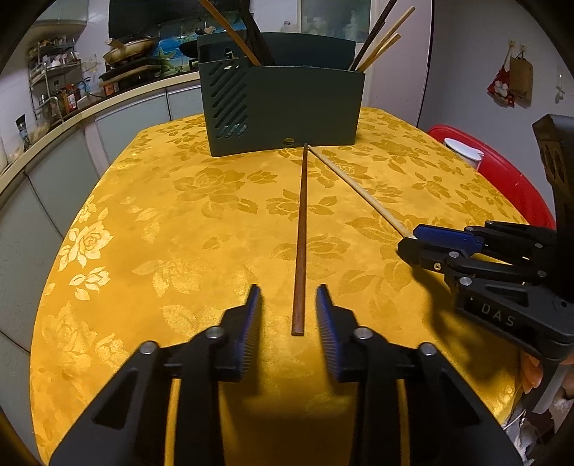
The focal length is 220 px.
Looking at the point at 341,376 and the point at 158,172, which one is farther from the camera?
the point at 158,172

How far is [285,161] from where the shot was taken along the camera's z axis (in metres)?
0.254

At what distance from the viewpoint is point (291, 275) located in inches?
5.64

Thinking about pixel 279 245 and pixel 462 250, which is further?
pixel 279 245

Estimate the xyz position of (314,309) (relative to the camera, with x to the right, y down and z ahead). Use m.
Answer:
(0.017, 0.042, 0.126)

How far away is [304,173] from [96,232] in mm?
237

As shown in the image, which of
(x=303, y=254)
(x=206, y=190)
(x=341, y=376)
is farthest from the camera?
(x=206, y=190)

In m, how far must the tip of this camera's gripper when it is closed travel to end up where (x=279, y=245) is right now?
0.043

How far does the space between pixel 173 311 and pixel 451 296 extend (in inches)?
7.64

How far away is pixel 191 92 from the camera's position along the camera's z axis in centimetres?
70.5

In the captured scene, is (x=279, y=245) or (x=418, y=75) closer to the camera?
(x=279, y=245)

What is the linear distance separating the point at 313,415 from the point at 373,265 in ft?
0.350

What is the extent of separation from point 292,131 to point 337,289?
21.9cm

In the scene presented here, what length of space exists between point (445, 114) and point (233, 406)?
2400 millimetres

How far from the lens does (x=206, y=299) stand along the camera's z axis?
0.421 ft

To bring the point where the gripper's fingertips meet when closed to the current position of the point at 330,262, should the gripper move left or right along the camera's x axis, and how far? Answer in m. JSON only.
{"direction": "right", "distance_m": 0.031}

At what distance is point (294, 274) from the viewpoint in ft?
0.472

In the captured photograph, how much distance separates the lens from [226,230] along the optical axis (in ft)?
0.562

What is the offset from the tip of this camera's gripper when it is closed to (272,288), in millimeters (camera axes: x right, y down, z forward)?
(-9, -4, 6)

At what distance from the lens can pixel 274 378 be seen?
0.319 feet

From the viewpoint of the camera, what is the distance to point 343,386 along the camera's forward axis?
93mm

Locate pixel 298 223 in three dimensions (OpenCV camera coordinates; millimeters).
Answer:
(10, -12, 178)

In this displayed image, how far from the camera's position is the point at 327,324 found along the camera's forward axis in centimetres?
8.8

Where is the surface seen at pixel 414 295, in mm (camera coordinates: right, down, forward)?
(88, 39, 130)

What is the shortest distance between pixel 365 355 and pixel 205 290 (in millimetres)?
104

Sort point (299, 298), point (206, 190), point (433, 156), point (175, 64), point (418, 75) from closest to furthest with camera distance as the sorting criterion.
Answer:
point (299, 298)
point (206, 190)
point (433, 156)
point (418, 75)
point (175, 64)

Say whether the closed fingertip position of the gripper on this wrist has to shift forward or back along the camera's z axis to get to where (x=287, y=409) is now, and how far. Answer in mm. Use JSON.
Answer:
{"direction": "back", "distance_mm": 45}
